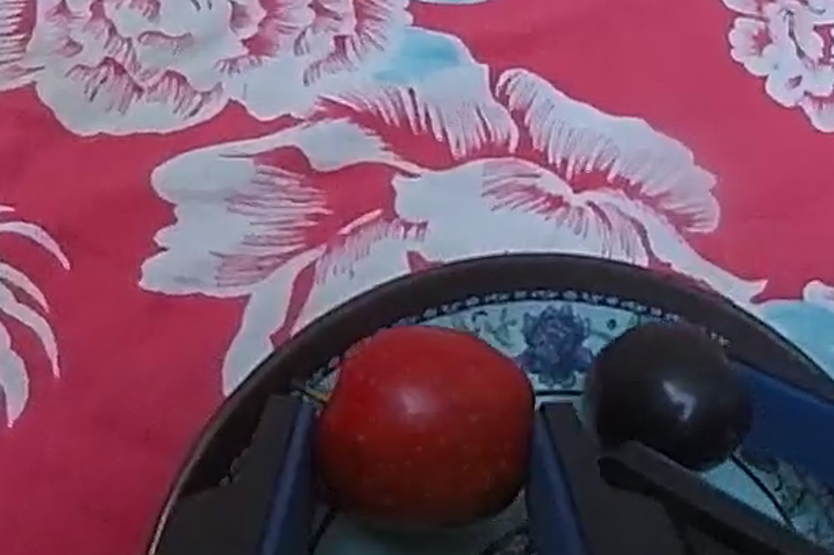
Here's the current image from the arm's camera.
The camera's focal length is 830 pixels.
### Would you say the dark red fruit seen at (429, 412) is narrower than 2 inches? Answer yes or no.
yes

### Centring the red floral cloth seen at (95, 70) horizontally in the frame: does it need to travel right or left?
right

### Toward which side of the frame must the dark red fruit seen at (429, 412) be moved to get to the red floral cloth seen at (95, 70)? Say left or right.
left

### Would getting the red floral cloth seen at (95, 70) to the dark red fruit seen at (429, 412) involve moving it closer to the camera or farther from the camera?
closer

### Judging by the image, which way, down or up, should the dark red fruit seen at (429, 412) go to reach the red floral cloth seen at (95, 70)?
up

